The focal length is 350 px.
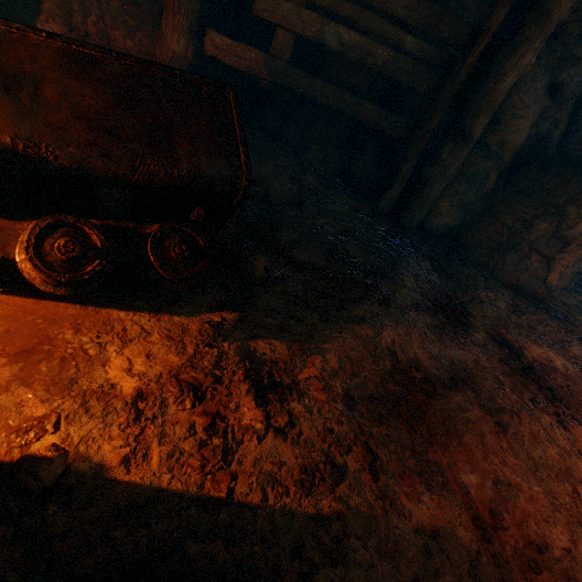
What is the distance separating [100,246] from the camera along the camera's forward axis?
1821 millimetres

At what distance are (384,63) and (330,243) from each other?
2136 millimetres

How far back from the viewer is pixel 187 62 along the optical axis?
4.07m

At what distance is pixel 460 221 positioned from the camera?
5203mm

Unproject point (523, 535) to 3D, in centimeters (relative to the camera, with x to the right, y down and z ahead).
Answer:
(144, 152, 217)

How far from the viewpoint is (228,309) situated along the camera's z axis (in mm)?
2593

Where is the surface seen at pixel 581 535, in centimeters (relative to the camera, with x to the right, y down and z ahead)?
(191, 162, 230)

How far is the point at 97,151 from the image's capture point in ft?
6.10

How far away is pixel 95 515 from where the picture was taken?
1495 mm

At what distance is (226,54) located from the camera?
4.13 metres

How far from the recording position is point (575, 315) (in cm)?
500

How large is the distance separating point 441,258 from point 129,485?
442cm

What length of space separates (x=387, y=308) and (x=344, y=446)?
1496 millimetres

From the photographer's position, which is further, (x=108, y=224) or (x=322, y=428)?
(x=322, y=428)

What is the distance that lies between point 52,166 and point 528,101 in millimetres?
6144

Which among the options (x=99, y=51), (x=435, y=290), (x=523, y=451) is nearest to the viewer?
(x=99, y=51)

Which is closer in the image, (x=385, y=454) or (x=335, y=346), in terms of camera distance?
(x=385, y=454)

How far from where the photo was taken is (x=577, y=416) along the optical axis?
128 inches

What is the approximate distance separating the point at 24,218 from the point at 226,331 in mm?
1299

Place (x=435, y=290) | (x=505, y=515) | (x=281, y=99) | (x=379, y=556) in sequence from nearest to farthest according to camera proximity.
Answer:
1. (x=379, y=556)
2. (x=505, y=515)
3. (x=435, y=290)
4. (x=281, y=99)

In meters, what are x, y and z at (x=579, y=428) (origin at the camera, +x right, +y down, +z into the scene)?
(2.56, 1.23, 3.13)

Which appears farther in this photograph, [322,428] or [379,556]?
[322,428]

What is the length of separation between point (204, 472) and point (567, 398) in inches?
139
